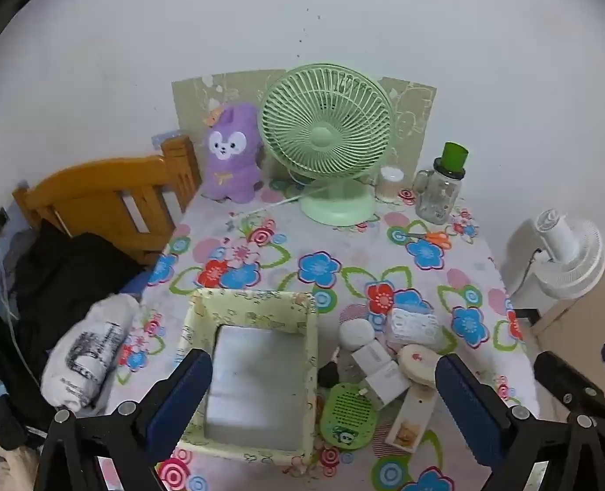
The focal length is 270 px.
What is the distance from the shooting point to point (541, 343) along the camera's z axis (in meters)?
0.981

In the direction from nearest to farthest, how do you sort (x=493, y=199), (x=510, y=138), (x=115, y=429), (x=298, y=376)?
(x=115, y=429), (x=298, y=376), (x=510, y=138), (x=493, y=199)

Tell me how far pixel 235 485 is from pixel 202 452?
0.346 ft

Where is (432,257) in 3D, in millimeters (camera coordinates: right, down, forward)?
(260, 19, 496)

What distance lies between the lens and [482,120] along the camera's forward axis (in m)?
0.499

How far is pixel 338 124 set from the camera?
0.362 meters

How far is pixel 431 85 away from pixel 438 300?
1.517 ft

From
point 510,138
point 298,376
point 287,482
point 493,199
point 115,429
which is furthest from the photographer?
point 493,199

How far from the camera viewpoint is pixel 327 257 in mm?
494

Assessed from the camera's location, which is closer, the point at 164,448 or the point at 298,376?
the point at 164,448

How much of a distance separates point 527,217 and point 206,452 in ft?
3.353

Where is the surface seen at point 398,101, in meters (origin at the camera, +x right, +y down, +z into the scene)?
(0.204, -0.328, 0.514)

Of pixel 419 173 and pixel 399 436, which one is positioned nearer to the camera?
pixel 399 436

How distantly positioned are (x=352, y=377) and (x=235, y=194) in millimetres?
455

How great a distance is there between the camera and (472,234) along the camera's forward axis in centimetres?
54.7

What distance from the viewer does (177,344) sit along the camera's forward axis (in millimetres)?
371

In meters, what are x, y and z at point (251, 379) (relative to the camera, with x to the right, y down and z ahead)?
(-0.073, 0.181, 0.331)

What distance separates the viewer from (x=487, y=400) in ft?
0.200

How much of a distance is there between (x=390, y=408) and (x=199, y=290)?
0.989 feet

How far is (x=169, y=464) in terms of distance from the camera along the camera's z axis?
238 millimetres

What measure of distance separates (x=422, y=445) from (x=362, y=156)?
17.13 inches

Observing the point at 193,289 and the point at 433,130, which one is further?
the point at 433,130

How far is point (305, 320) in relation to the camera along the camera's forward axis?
1.139 ft
